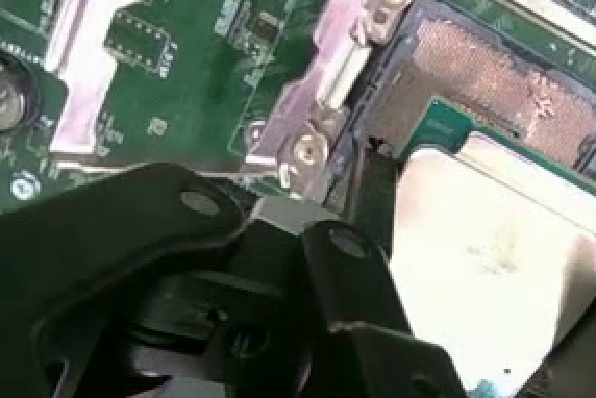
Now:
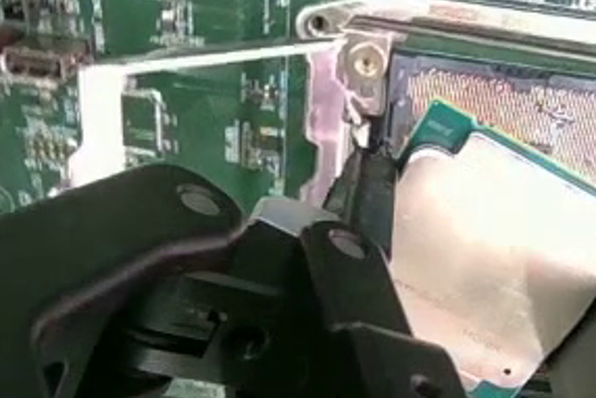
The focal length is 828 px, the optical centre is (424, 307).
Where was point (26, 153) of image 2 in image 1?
out of view
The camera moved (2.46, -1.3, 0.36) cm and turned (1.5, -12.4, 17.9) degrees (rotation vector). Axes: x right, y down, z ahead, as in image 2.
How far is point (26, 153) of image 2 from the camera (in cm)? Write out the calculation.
Same point in image 1: out of view, so can't triangulate
Depth by eye ≈ 20.9 cm
